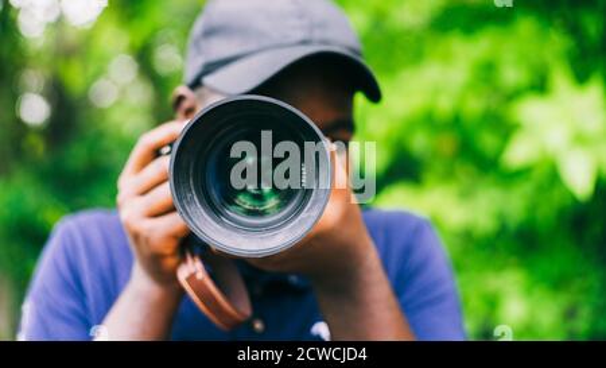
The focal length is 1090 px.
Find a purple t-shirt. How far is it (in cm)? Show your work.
Location: (274, 298)
Edge pixels: (31, 286), (451, 286)
Size in pixels = 451 - 31 = 420 px
Real size ≈ 44.3 cm
Depth = focal length · real size / size in pixels = 1090 · 44.3 / 420 = 115.0 cm
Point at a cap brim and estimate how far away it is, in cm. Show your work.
Location: (280, 61)
Edge pixels: (202, 77), (368, 68)
Size in pixels = √((368 - 202)² + (77 - 68)²) = 166 px
Real size ≈ 16.6 cm
Depth = focal length · real size / size in pixels = 1090 · 16.6 / 166 = 109.0 cm
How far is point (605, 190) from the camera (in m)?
1.529
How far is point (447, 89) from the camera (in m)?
1.506
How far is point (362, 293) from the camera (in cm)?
106.4
